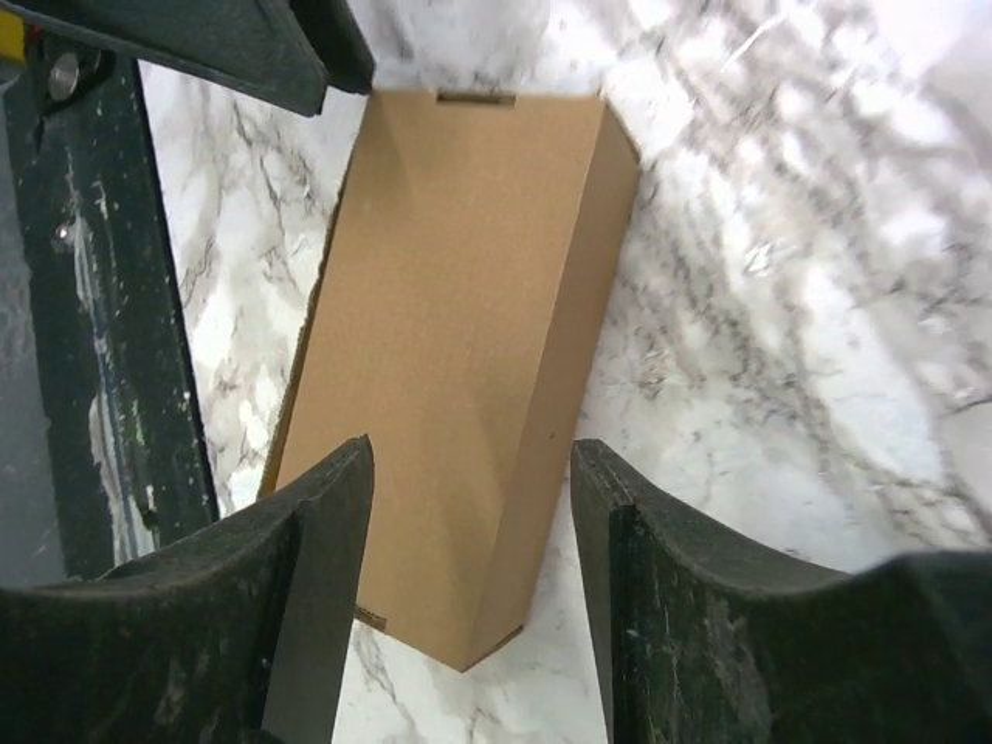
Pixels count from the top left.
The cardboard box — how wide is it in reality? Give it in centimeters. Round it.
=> Side to side, the width of the cardboard box is about 10 centimetres.
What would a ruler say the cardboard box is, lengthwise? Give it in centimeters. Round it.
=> The longest measurement of the cardboard box is around 18 centimetres.
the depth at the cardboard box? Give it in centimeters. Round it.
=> Seen from the camera, the cardboard box lies at a depth of 20 centimetres.
